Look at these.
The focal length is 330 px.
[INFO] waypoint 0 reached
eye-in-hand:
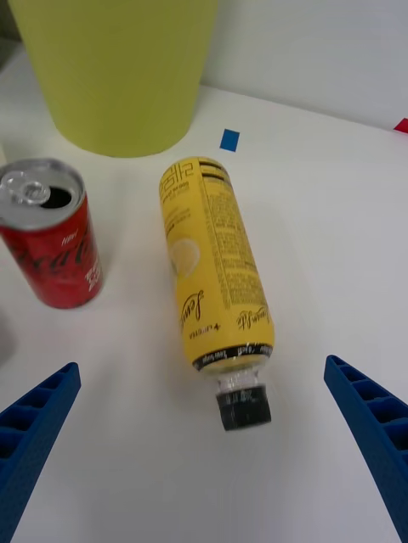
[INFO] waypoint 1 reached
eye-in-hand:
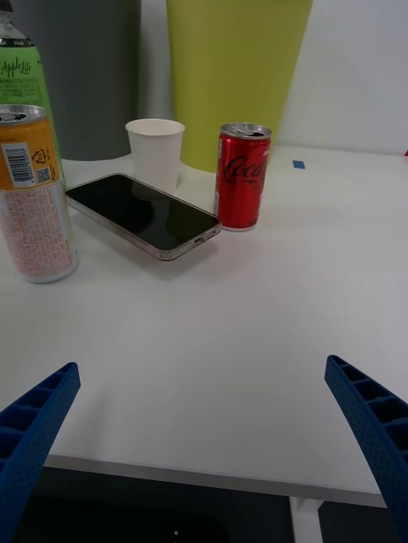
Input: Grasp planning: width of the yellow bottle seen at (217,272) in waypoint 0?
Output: approx. 5.9 cm
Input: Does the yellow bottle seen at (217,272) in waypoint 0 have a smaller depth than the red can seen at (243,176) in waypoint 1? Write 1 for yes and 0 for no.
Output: 1
